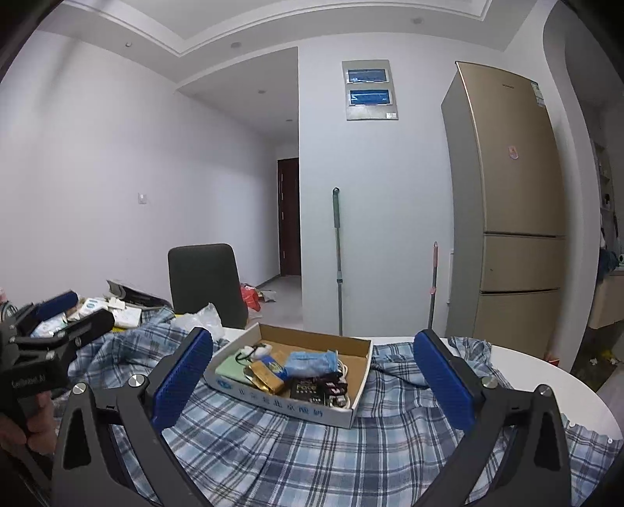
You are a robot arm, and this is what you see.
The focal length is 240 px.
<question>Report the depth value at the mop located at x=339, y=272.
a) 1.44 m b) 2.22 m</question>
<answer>a)</answer>
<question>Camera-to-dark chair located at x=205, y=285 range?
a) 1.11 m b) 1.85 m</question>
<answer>a)</answer>
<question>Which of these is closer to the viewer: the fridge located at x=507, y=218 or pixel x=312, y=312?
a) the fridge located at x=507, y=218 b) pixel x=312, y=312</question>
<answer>a)</answer>
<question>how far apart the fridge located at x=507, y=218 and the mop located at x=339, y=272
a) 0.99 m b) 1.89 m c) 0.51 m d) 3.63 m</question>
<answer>a)</answer>
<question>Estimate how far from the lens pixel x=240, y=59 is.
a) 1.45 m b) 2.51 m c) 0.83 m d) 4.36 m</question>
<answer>a)</answer>
